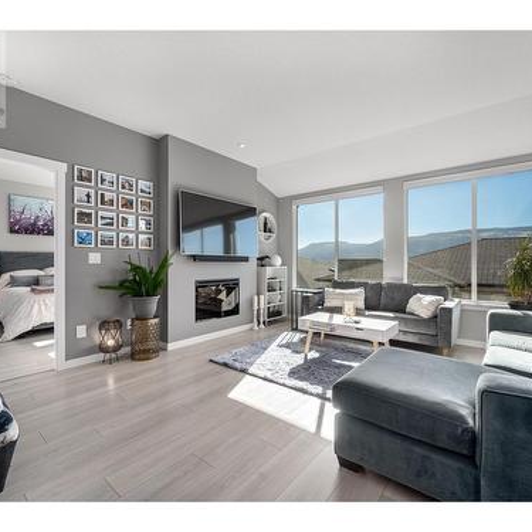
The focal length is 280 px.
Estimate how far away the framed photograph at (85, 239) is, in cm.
295.5
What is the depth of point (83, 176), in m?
2.965
